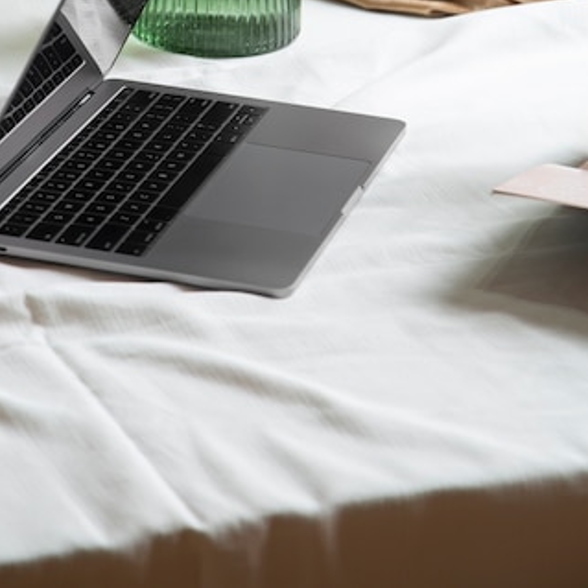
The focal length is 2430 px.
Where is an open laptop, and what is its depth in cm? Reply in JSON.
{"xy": [155, 142], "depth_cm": 186.9}
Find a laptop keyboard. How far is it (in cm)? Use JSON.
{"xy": [126, 170], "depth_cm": 181.4}
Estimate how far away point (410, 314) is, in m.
1.65
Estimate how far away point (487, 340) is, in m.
1.62
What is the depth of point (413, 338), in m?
1.62
